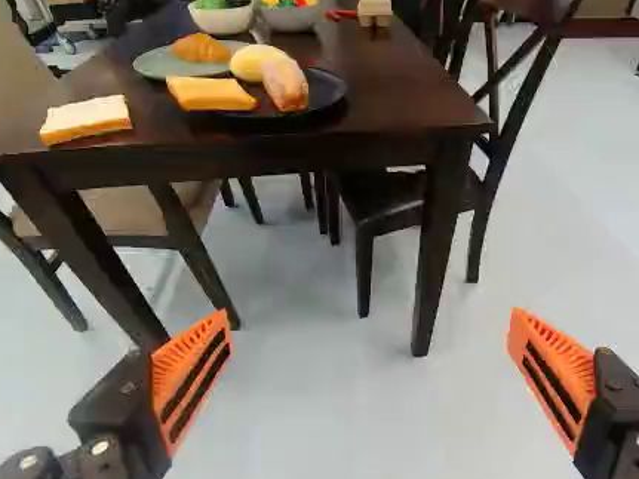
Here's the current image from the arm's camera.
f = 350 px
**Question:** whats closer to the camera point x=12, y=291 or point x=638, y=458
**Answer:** Point x=638, y=458

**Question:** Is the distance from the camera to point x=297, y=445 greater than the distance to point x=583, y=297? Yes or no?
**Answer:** No

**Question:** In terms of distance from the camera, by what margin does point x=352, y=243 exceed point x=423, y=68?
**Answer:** ~0.660 m

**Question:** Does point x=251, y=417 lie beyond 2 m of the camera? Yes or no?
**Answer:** No

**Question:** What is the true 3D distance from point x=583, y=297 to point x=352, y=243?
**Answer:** ~0.844 m

